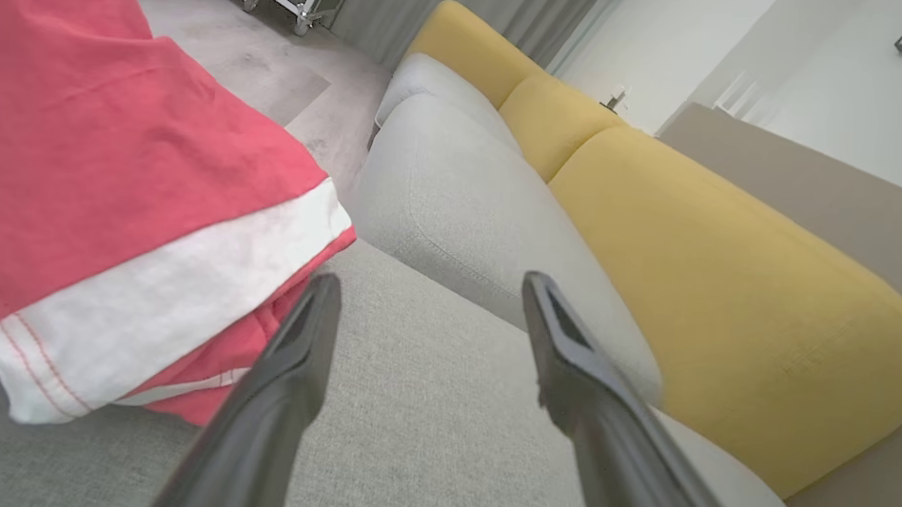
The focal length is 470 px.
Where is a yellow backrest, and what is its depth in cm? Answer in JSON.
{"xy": [794, 347], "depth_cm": 70.3}
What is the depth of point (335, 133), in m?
1.717
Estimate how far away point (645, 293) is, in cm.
99.9
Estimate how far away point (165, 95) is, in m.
0.179
